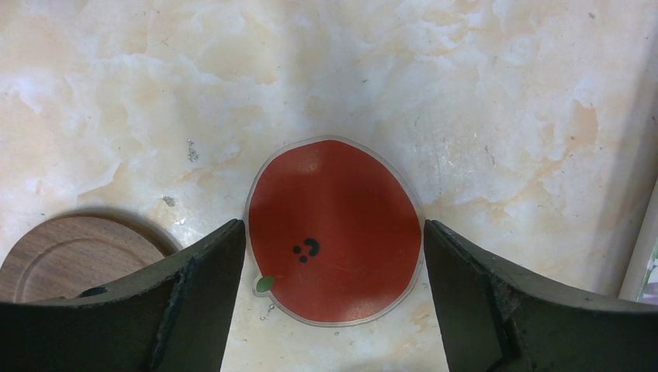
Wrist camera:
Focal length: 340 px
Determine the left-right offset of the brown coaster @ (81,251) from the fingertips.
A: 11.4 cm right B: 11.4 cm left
B
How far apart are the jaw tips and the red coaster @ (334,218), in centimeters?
0.5 cm.
